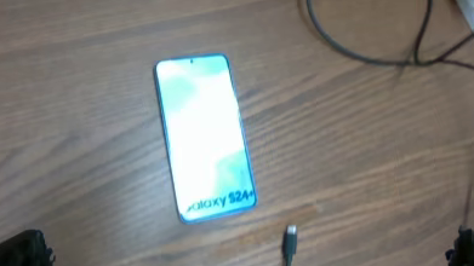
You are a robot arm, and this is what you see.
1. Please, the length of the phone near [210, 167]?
Roughly 15.6 cm.
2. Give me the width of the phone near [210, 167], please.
I'd estimate 7.6 cm.
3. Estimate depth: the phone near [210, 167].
Looks like 37.8 cm.
